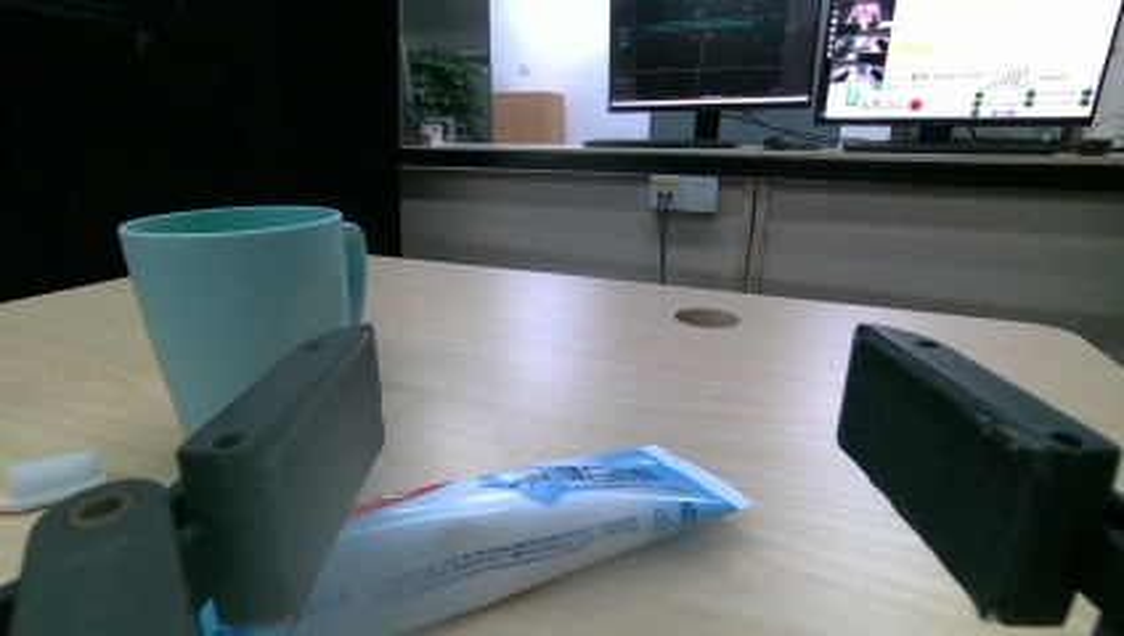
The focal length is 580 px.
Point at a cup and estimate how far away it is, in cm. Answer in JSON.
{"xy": [247, 274], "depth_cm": 22.1}
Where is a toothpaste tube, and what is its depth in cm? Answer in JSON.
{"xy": [446, 547], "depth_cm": 16.1}
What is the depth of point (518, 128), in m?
2.510
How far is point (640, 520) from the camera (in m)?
0.185
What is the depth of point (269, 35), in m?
1.291
